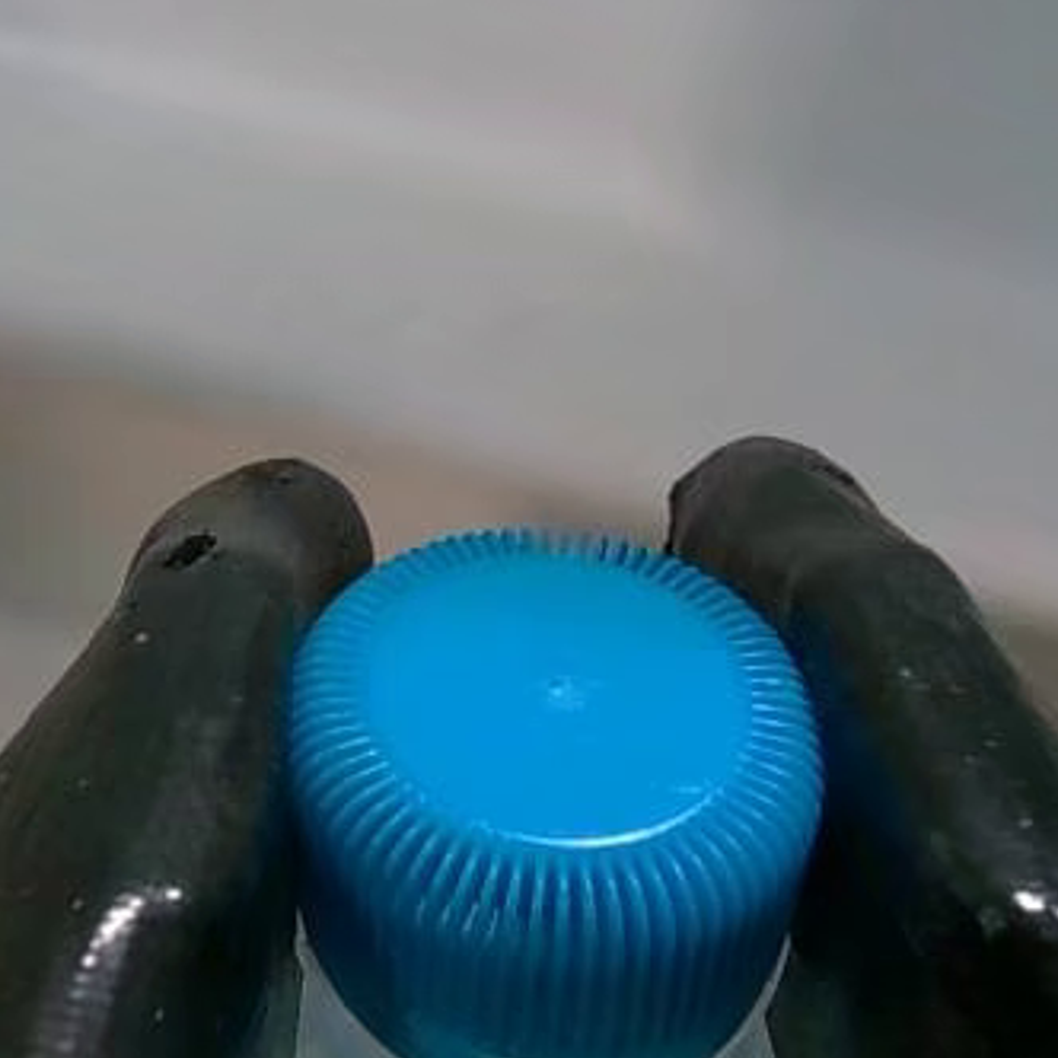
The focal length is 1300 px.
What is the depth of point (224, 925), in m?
0.059
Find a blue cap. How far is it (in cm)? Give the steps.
Location: (552, 740)
Edges: (295, 793), (808, 847)
Span in pixels = √((808 - 295)² + (847 - 793)²) = 516 px
True span ≈ 2.7 cm
Distance = focal length · true span / span in pixels = 1300 · 2.7 / 516 = 6.8 cm
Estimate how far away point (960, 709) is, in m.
0.064
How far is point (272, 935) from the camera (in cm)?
6.4
